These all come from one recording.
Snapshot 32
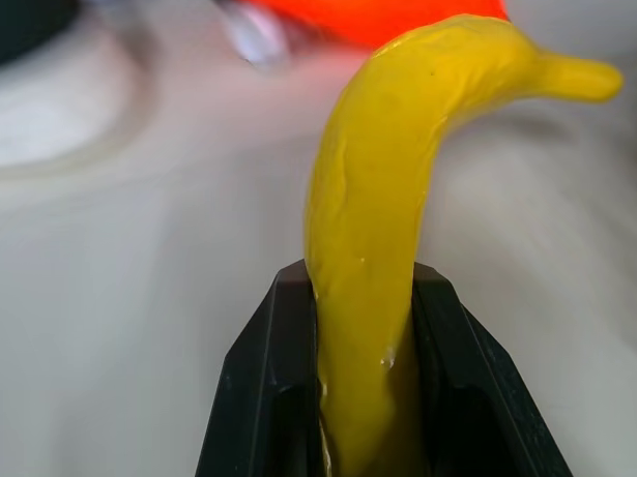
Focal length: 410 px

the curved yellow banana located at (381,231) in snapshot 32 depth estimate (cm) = 7
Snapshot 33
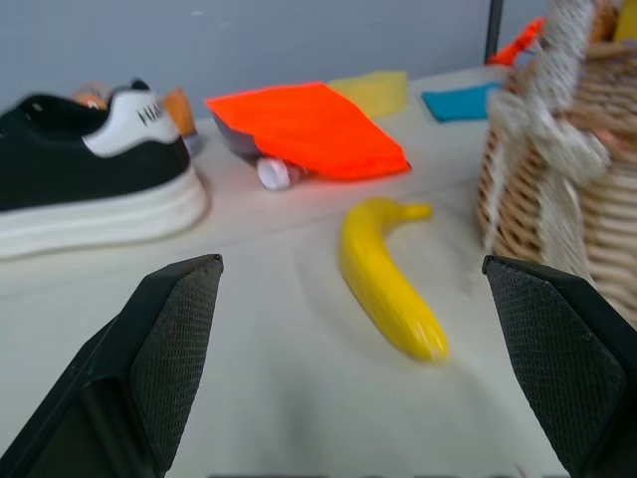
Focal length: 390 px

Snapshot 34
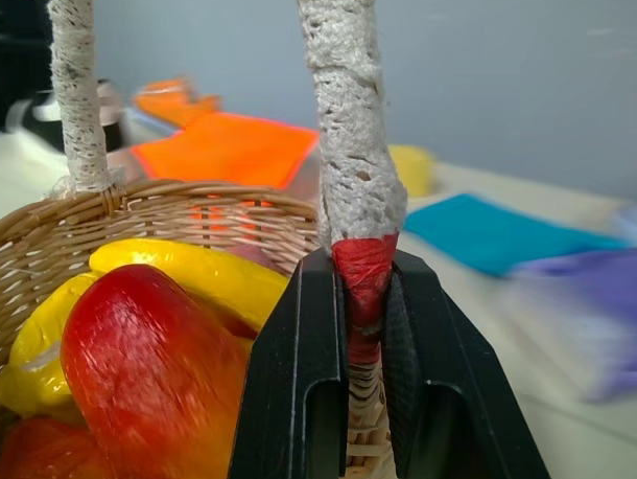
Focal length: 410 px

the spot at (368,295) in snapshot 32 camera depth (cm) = 7
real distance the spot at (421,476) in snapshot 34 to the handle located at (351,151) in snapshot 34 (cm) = 6
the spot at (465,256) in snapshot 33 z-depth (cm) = 27
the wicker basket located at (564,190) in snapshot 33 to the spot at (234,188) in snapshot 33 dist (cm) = 30
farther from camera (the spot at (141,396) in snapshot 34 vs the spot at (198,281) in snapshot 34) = spot at (198,281) in snapshot 34
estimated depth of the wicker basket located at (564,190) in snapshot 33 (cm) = 18
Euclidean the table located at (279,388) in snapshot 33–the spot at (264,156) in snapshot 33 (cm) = 23
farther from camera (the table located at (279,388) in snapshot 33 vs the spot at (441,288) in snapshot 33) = spot at (441,288) in snapshot 33
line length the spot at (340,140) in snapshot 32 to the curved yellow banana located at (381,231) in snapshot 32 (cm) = 2
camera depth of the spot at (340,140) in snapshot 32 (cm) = 8
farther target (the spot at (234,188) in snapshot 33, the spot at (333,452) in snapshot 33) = spot at (234,188) in snapshot 33
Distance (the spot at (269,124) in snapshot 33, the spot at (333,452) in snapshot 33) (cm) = 28
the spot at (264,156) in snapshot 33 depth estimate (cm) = 37
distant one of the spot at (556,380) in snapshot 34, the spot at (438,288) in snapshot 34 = spot at (556,380) in snapshot 34
